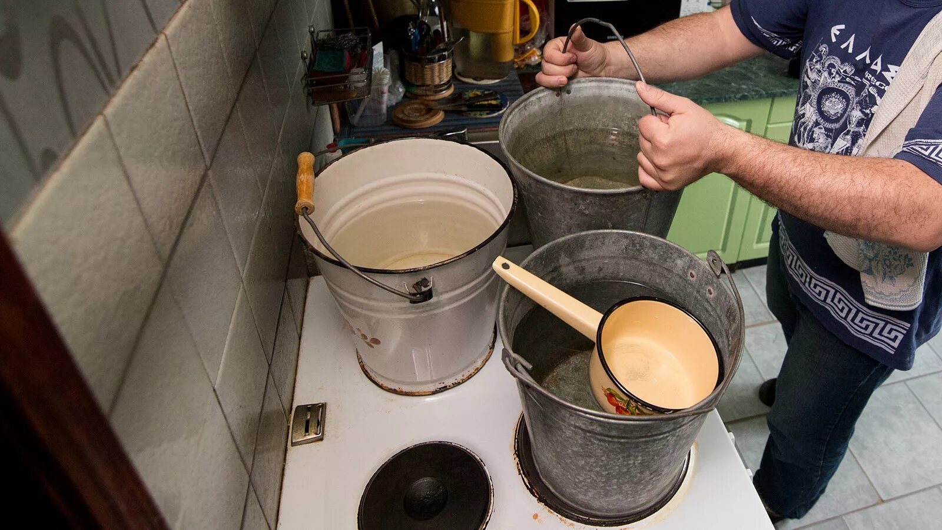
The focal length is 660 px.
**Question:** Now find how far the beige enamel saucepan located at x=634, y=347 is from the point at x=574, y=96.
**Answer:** 430 millimeters

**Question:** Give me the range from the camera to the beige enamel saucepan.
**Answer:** 846 millimeters

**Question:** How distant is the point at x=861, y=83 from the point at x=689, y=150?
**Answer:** 341 millimeters

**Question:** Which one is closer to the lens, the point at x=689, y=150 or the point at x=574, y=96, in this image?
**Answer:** the point at x=689, y=150

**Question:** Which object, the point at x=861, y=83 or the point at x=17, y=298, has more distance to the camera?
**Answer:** the point at x=861, y=83

